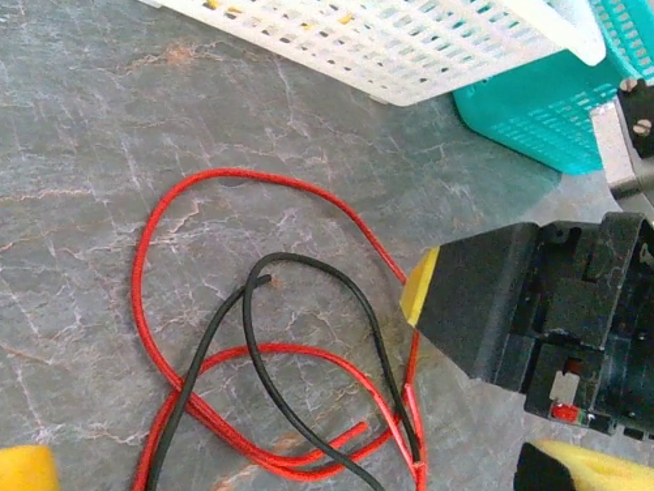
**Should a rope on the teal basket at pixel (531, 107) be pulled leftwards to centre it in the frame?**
Yes.

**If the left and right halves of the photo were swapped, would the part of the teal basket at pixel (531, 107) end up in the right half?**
No.

